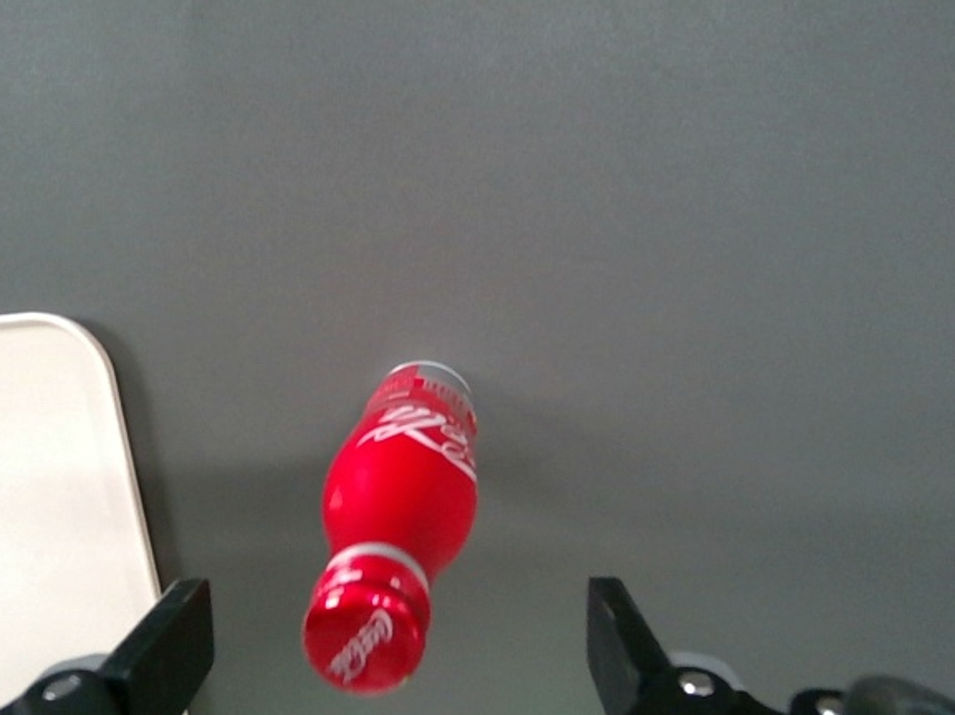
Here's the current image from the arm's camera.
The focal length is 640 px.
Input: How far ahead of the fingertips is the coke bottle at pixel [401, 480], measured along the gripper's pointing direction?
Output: 3.4 centimetres
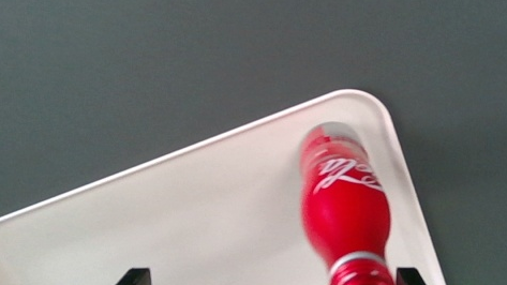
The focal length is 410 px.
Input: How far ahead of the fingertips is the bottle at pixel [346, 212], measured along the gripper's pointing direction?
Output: 6.4 centimetres
